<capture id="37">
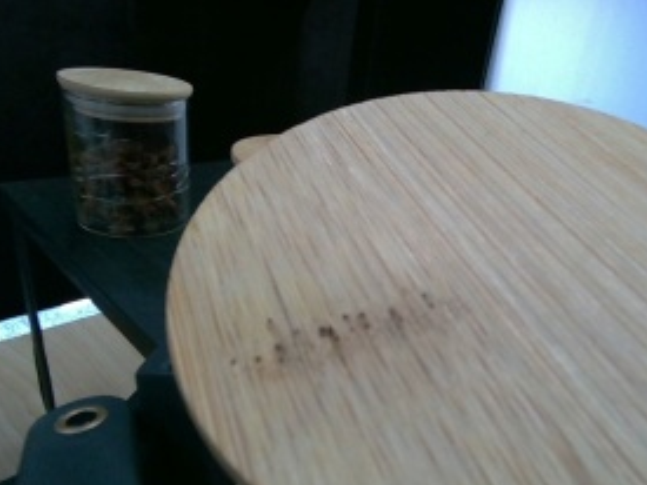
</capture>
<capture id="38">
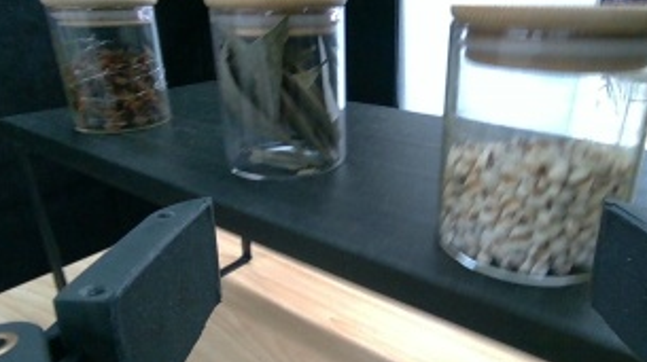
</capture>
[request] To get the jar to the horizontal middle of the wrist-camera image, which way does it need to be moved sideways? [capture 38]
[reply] left
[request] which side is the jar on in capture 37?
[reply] left
